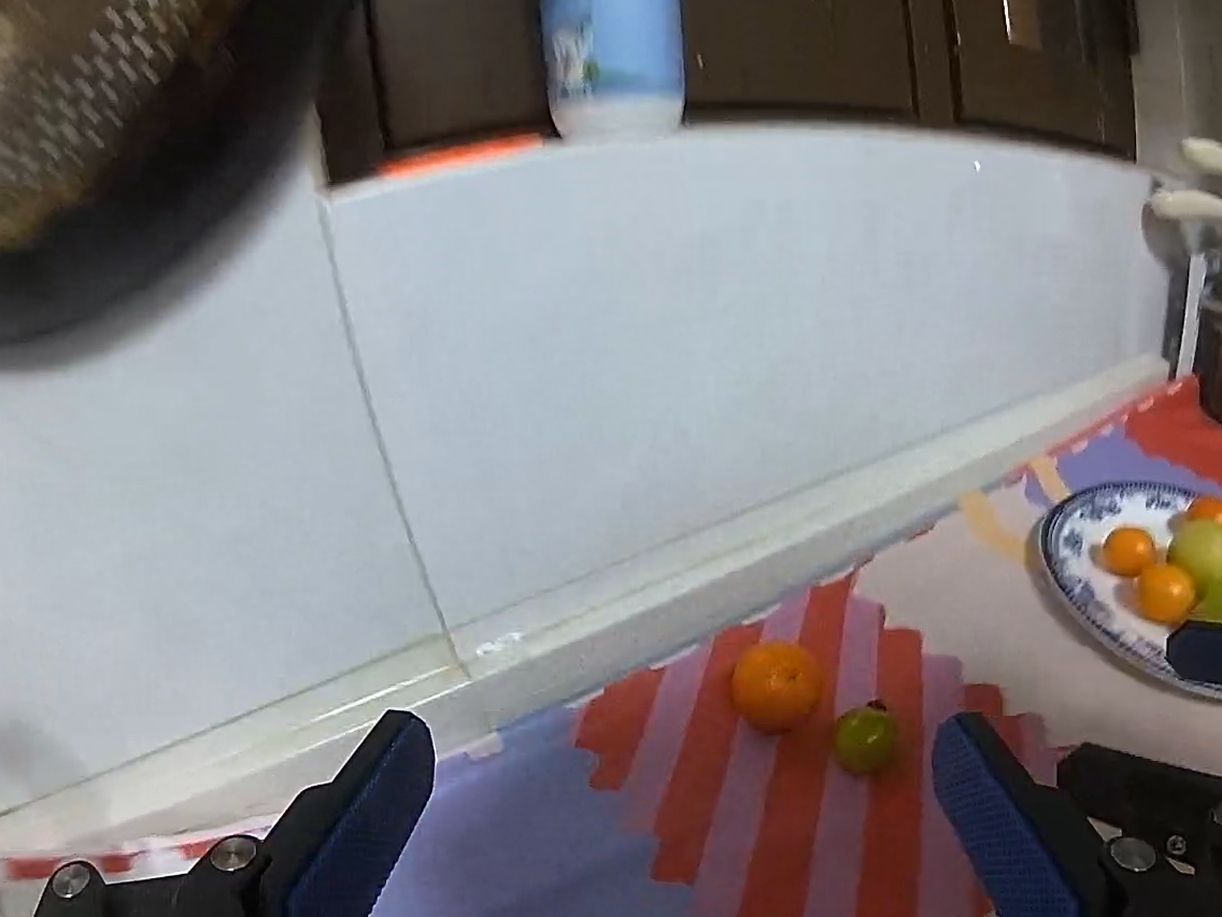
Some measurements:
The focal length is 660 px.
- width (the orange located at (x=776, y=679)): 4 centimeters
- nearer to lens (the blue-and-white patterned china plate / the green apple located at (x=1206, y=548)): the green apple
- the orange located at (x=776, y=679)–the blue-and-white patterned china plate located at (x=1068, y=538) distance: 23 centimeters
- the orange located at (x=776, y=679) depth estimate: 27 centimeters
